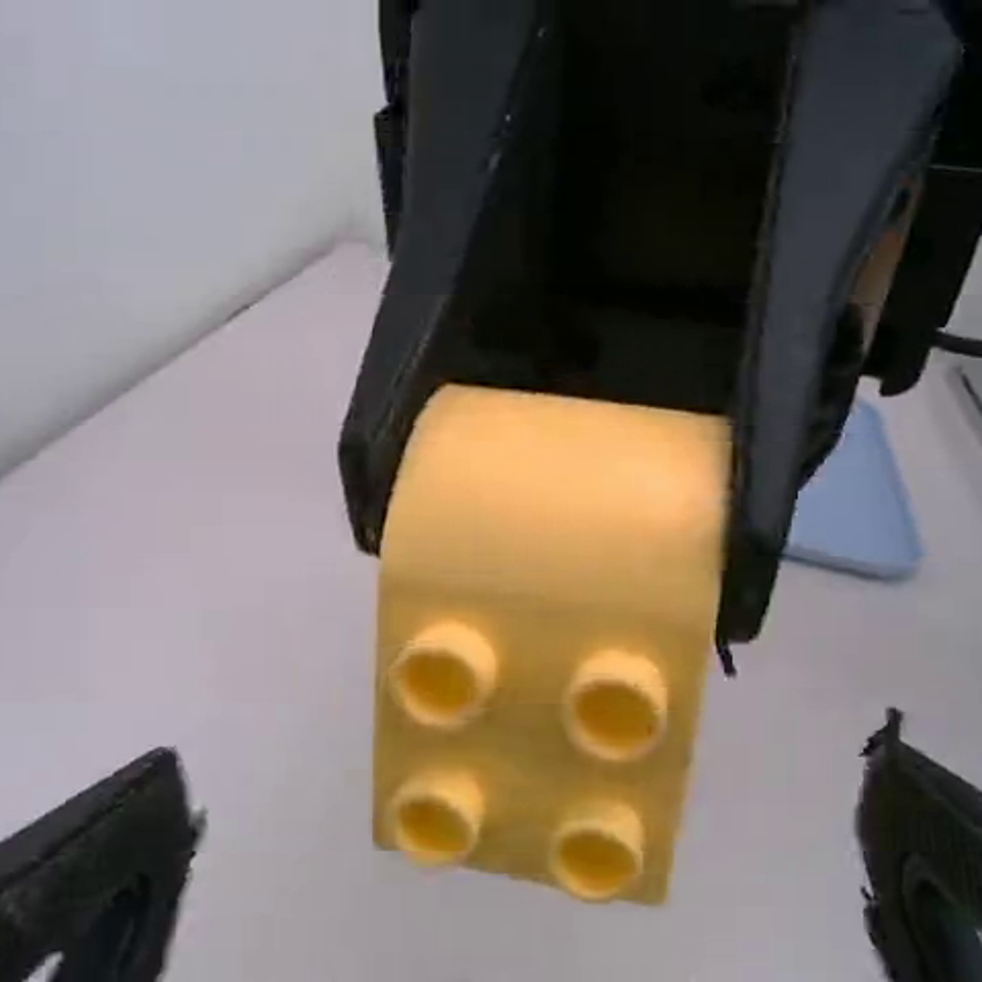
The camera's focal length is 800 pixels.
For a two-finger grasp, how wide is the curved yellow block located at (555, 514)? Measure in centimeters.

roughly 3.2 cm

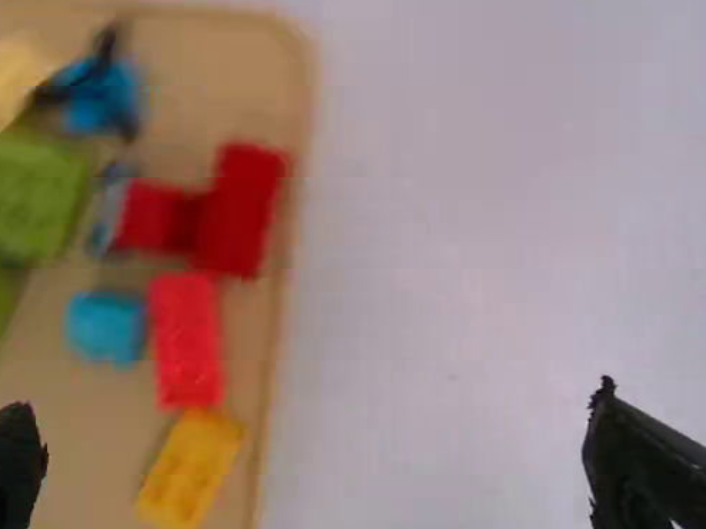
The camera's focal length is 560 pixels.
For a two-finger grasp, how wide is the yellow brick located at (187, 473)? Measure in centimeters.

roughly 3.3 cm

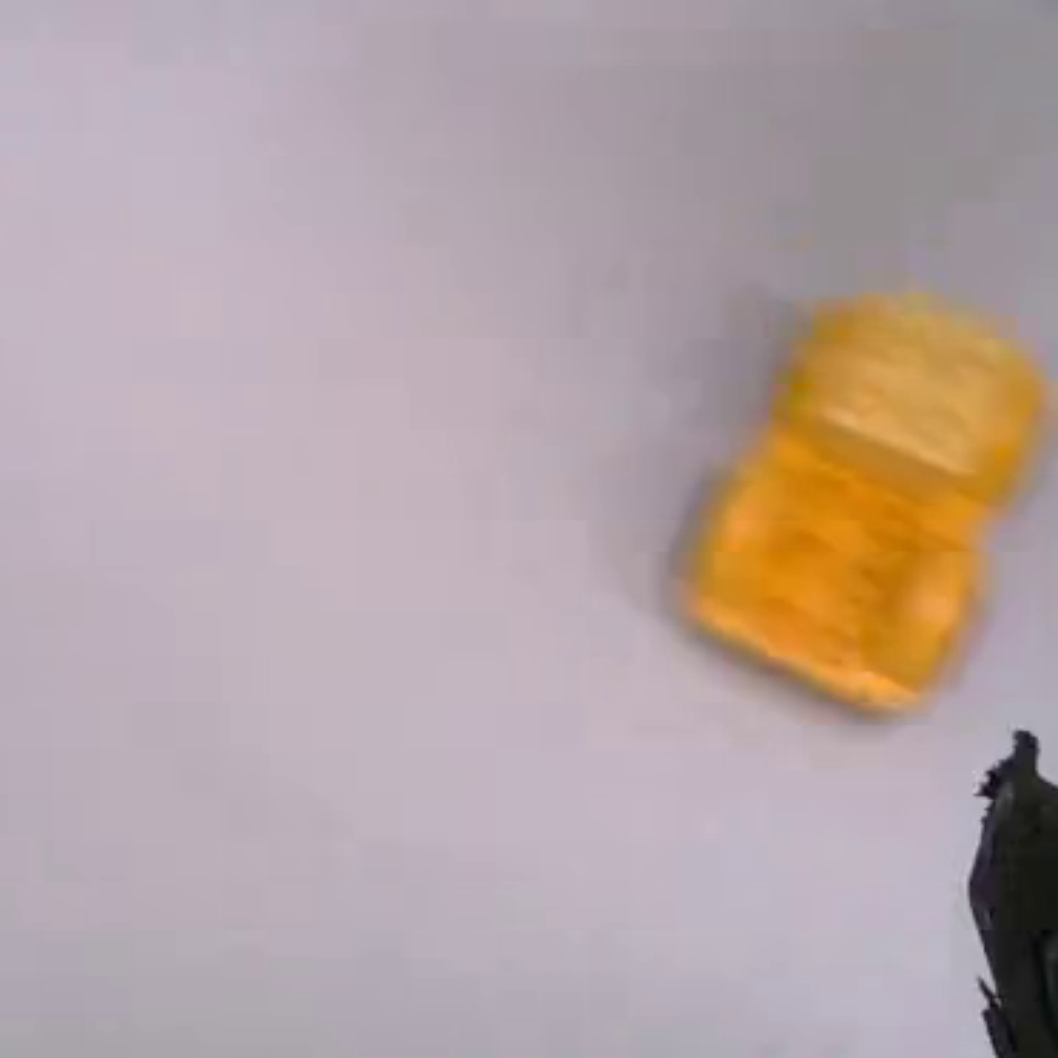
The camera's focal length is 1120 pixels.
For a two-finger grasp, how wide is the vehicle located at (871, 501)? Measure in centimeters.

roughly 5.5 cm

